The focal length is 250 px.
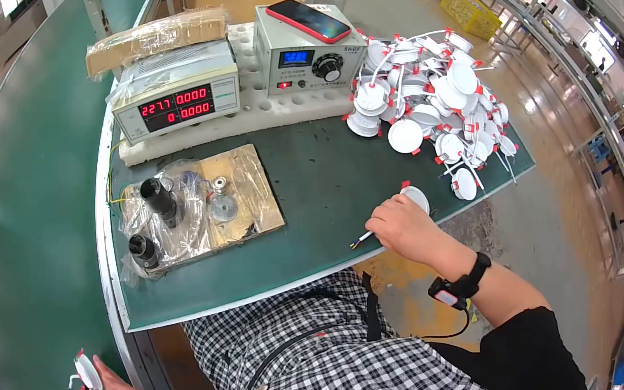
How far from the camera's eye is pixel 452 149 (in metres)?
0.505

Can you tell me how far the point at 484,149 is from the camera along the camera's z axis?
51.6cm

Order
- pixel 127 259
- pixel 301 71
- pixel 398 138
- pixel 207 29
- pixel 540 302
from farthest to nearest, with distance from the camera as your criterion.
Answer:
pixel 398 138 > pixel 301 71 > pixel 207 29 > pixel 127 259 > pixel 540 302

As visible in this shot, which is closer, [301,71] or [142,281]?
[142,281]

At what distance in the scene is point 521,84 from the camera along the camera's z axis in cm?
252.8

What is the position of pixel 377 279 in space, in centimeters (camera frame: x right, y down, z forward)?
(31.5, 41.5, 115.8)

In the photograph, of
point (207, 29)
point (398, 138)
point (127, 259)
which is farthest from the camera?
point (398, 138)

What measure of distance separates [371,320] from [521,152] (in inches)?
29.34

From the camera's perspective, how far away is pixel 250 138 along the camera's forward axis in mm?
481

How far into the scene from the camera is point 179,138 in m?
0.432

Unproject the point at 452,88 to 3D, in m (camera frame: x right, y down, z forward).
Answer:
(0.277, -0.214, 0.416)

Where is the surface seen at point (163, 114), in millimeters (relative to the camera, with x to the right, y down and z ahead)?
(-241, -127, 342)

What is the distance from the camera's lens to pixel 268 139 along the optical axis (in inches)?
19.14

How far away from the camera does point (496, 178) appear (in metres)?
0.562

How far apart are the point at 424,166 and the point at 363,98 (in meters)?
0.203

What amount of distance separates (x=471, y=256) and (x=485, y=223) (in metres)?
1.401

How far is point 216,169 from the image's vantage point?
16.81 inches

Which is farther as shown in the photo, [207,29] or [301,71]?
[301,71]

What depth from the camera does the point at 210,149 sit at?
464mm

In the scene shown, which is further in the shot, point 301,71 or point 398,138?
point 398,138

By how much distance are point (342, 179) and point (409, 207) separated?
0.148m

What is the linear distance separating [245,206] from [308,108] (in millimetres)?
235

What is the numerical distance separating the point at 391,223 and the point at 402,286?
3.020ft
